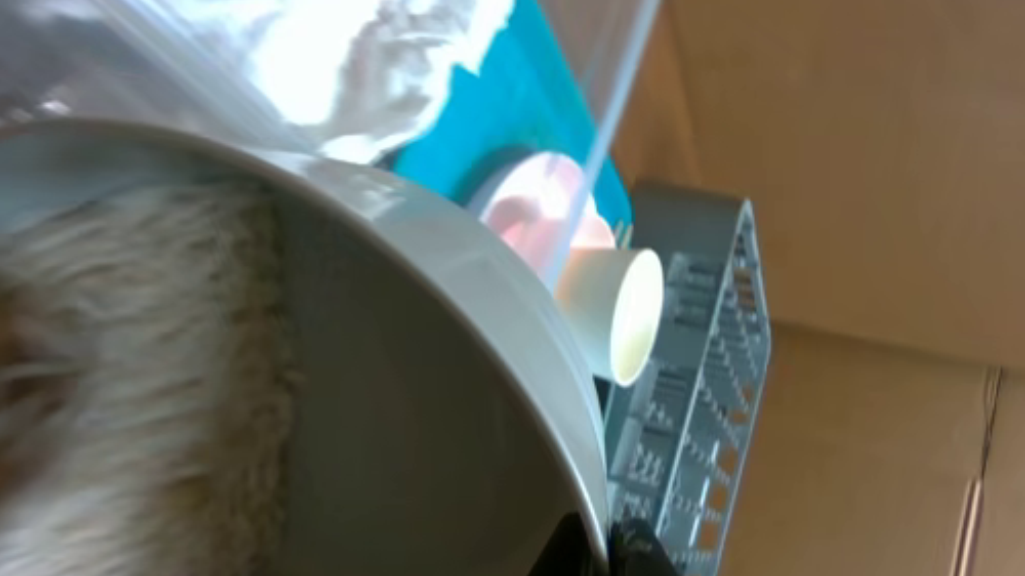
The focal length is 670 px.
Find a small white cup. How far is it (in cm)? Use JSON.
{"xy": [609, 285], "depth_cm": 34.5}
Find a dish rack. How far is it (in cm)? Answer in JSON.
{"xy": [681, 419], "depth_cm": 53.6}
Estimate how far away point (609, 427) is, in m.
0.547
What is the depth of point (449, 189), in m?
0.343
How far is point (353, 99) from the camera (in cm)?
17.3
